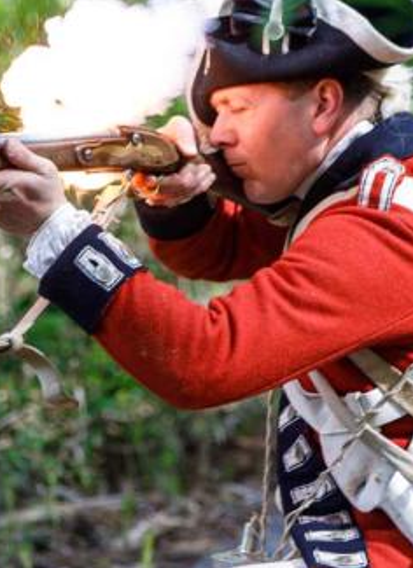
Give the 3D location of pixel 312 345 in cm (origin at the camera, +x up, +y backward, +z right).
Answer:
(-12, -719, 20)

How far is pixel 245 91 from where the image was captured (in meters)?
7.78

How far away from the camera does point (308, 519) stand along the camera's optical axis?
7815 millimetres

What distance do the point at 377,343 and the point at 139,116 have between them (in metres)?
0.76

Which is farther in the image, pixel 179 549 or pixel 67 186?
pixel 179 549

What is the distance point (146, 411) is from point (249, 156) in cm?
789

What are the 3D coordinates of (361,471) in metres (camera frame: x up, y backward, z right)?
(-0.38, -7.69, 0.32)

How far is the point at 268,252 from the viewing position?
8932 millimetres

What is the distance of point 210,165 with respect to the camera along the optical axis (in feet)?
26.4

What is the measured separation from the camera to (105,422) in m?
15.6

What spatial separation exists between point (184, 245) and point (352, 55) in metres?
1.13

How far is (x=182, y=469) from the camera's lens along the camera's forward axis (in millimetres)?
15909

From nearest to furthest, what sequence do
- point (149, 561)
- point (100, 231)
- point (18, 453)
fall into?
point (100, 231) → point (149, 561) → point (18, 453)

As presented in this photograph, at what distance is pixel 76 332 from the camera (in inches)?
607

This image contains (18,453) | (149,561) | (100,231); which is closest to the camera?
(100,231)

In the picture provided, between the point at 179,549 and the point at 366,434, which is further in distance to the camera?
the point at 179,549

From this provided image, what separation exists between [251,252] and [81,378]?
6.49m

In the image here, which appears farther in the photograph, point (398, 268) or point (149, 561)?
point (149, 561)

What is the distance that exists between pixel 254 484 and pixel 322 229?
834cm

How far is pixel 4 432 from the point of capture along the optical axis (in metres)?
15.3

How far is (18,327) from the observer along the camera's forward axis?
731 centimetres

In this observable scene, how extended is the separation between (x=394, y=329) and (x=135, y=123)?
32.9 inches

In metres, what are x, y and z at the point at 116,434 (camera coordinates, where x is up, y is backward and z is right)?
(-0.63, -15.77, -0.38)
